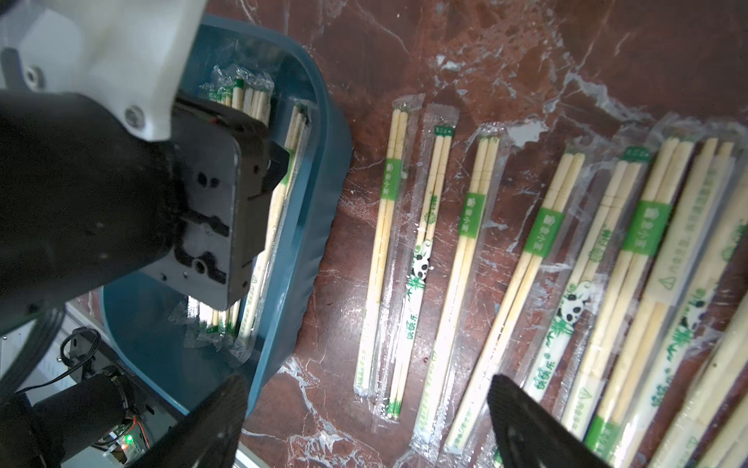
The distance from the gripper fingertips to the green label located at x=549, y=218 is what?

about 5.4 in

